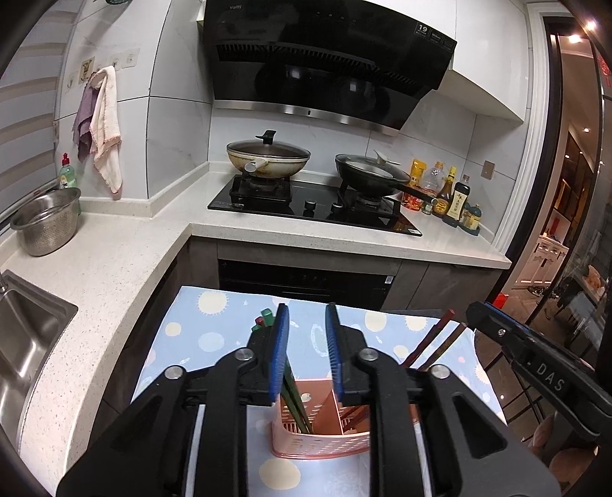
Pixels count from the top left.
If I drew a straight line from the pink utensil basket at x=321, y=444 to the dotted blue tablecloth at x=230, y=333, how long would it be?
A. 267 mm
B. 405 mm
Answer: A. 267 mm
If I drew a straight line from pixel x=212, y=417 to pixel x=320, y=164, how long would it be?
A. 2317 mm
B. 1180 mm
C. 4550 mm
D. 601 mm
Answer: B. 1180 mm
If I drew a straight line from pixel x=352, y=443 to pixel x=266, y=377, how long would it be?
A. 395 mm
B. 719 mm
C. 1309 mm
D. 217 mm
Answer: D. 217 mm
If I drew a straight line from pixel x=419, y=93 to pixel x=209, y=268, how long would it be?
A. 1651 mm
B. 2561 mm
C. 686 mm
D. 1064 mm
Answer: D. 1064 mm
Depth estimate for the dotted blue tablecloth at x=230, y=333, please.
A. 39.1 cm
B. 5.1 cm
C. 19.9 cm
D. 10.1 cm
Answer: A. 39.1 cm
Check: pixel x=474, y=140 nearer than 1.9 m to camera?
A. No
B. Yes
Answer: B. Yes
